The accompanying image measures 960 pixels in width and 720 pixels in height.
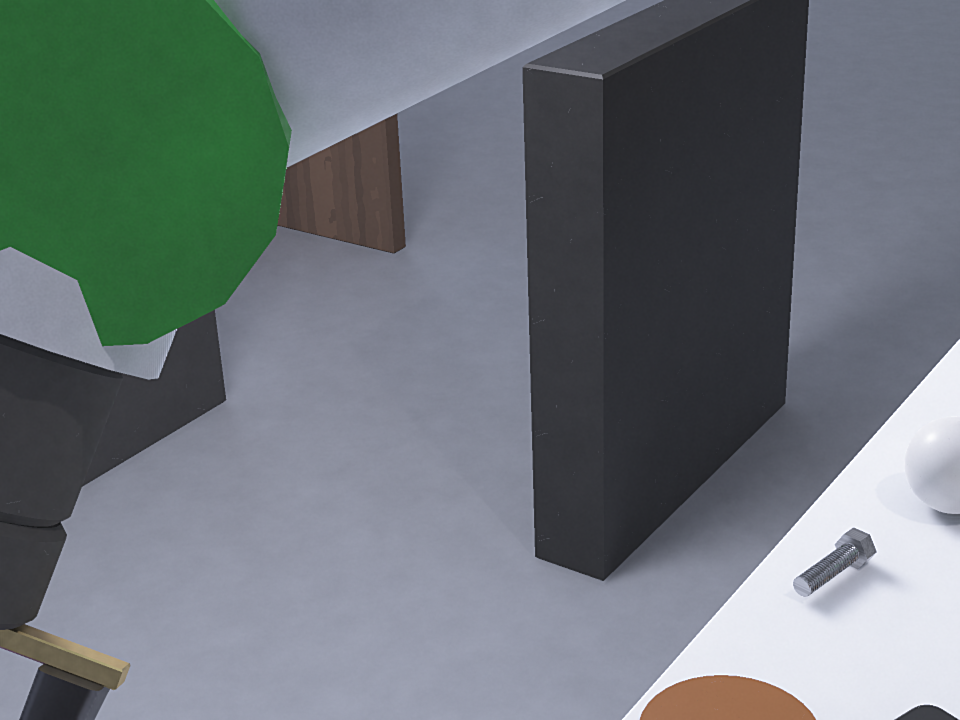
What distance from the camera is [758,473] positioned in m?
2.37

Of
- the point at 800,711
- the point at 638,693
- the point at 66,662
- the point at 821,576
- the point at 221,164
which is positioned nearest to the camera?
the point at 221,164

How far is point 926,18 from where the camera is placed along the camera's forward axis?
472.5 centimetres

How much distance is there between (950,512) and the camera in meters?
0.89

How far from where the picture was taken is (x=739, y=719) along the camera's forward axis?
2.426 feet

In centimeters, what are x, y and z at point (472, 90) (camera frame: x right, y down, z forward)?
(-2.1, -74.4, 423.1)

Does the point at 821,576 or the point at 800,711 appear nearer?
the point at 800,711

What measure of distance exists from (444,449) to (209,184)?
82.99 inches

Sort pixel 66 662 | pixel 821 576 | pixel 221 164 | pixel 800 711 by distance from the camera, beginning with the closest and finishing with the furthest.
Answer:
1. pixel 221 164
2. pixel 66 662
3. pixel 800 711
4. pixel 821 576

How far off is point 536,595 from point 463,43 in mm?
1791

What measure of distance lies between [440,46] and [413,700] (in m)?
1.64

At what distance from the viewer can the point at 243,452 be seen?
98.08 inches

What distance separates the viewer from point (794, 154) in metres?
2.35

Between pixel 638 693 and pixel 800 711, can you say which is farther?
pixel 638 693

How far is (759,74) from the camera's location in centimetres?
217.1

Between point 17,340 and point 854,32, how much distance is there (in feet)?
14.79

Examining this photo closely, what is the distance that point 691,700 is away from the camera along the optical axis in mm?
753

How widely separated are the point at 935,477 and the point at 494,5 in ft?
1.96

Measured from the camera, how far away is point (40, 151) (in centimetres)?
36.9

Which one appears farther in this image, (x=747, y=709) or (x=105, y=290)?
(x=747, y=709)

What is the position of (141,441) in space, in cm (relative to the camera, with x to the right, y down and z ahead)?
(-55.1, 13.3, 249.6)

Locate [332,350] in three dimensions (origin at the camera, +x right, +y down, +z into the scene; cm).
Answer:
(-27.1, -1.7, 281.4)

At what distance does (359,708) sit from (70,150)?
5.299ft
